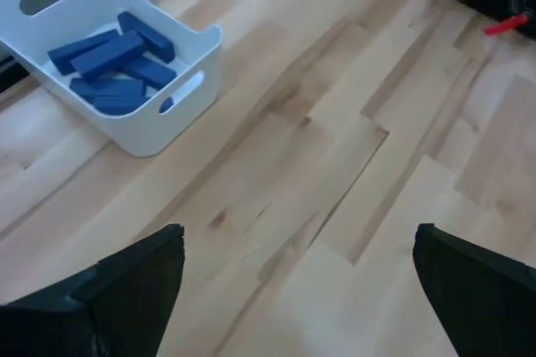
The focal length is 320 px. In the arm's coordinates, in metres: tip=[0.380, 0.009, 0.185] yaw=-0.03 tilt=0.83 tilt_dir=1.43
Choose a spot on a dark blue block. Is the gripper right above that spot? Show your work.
Dark blue block: at (102, 59)
Where the gripper would land: (257, 303)
Error right in the picture ≈ -0.171 m
Error up in the picture ≈ 0.233 m
Picture right, in the arm's axes = (cos(yaw), sin(yaw)) = (cos(-0.03), sin(-0.03)) = (1.000, -0.030)
Picture up, in the arm's axes = (-sin(yaw), cos(yaw)) = (0.030, 1.000)
Move = error right × picture right + error up × picture up = -0.171 × (1.000, -0.030) + 0.233 × (0.030, 1.000) = (-0.164, 0.238) m
Goal = tip + move = (0.380, 0.009) + (-0.164, 0.238) = (0.216, 0.247) m
Length of the move = √((-0.164)² + 0.238²) = 0.289 m
Lined up (within 0.02 m)? 0.289 ≥ 0.02, so no
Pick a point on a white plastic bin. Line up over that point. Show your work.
White plastic bin: at (73, 19)
Where the gripper would land: (257, 303)
Error right in the picture ≈ -0.214 m
Error up in the picture ≈ 0.290 m
Picture right, in the arm's axes = (cos(yaw), sin(yaw)) = (cos(-0.03), sin(-0.03)) = (1.000, -0.030)
Picture up, in the arm's axes = (-sin(yaw), cos(yaw)) = (0.030, 1.000)
Move = error right × picture right + error up × picture up = -0.214 × (1.000, -0.030) + 0.290 × (0.030, 1.000) = (-0.205, 0.296) m
Goal = tip + move = (0.380, 0.009) + (-0.205, 0.296) = (0.175, 0.305) m
Length of the move = √((-0.205)² + 0.296²) = 0.360 m
Lined up before the move (within 0.02 m)? 0.360 ≥ 0.02, so no
